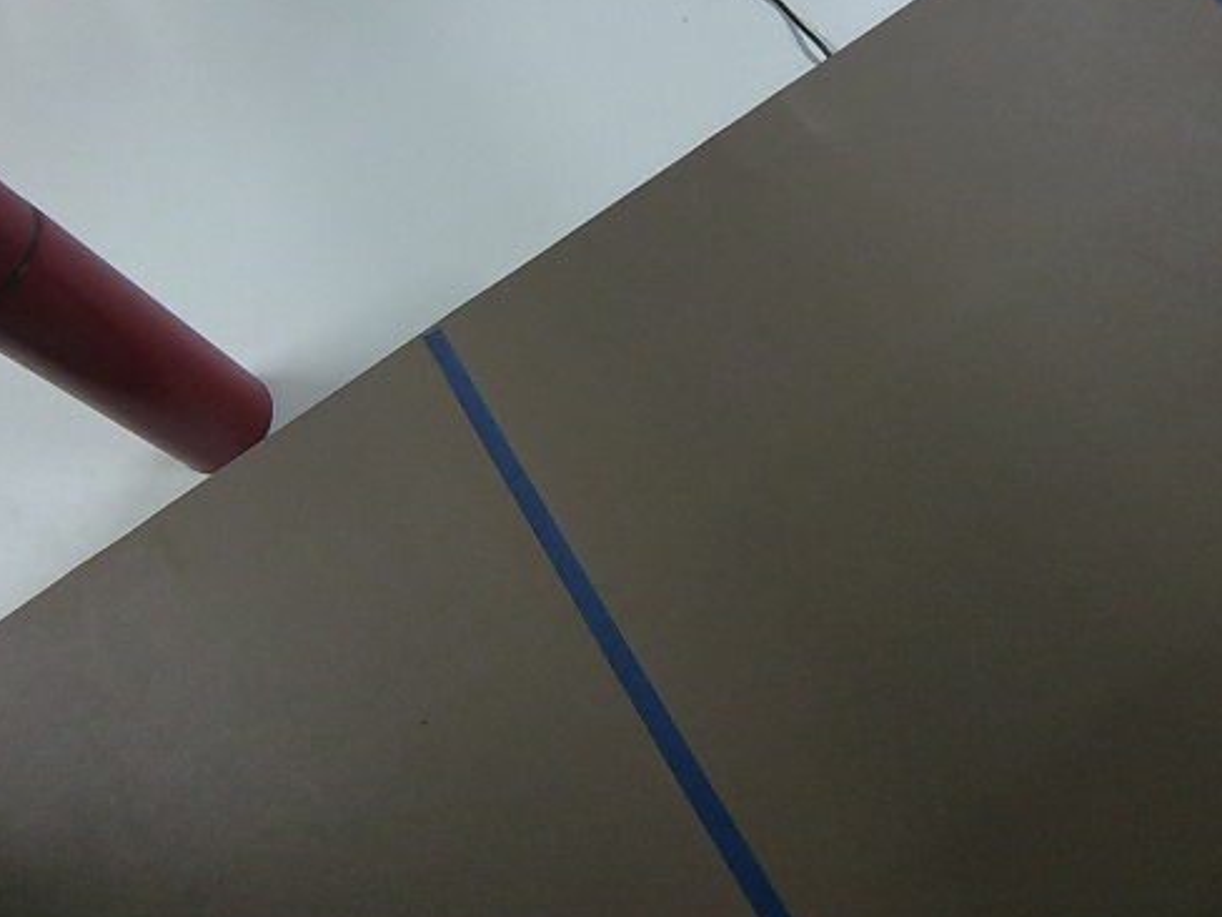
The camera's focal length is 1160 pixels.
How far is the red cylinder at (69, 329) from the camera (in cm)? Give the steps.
True size ≈ 6.6 cm
Edge pixels: (36, 373), (117, 268)
Size in pixels = √((117 - 36)² + (373 - 268)²) = 133 px
Distance from the camera = focal length × true size / size in pixels = 1160 × 6.6 / 133 = 57.6 cm
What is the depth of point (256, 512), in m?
0.540
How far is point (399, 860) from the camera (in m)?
0.452
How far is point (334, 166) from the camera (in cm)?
78.7
